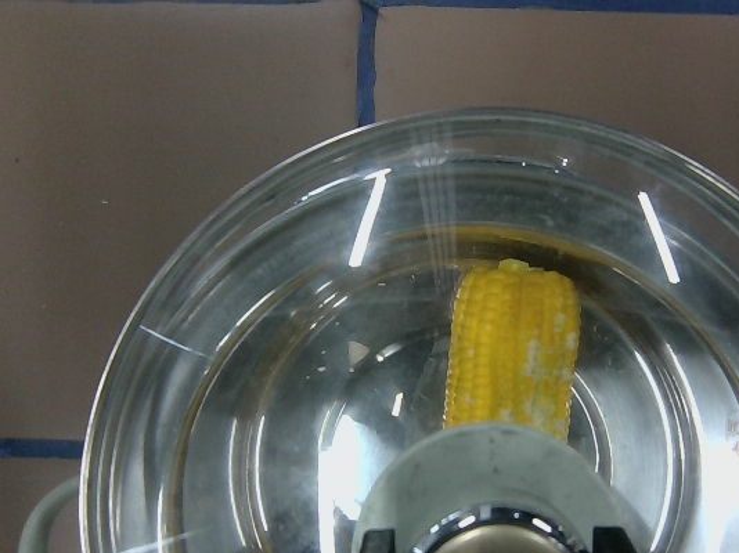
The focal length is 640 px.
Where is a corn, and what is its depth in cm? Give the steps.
Position in the image: (512, 346)
Endpoints: (450, 339), (577, 354)
Span in pixels = √((577 − 450)² + (354 − 339)²) = 128 px
Actual span ≈ 5.0 cm
Depth = focal length × actual span ÷ span in pixels = 640 × 5.0 ÷ 128 = 25.0 cm
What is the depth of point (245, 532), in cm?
24.5
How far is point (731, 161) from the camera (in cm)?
32.9
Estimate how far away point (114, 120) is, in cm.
33.0
